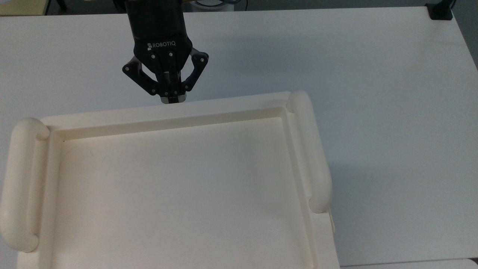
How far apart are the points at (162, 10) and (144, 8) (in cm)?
2.2
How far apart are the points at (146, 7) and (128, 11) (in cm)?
3.2
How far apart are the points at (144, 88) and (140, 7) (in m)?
0.118
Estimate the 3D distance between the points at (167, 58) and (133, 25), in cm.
6.0
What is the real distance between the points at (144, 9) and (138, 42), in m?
0.057
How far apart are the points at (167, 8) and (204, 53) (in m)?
0.085
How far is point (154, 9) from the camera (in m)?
0.426
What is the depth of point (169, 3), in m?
0.433
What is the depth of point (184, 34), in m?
0.466
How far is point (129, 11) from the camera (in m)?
0.439
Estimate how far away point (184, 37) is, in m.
0.468
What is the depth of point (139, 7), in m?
0.425
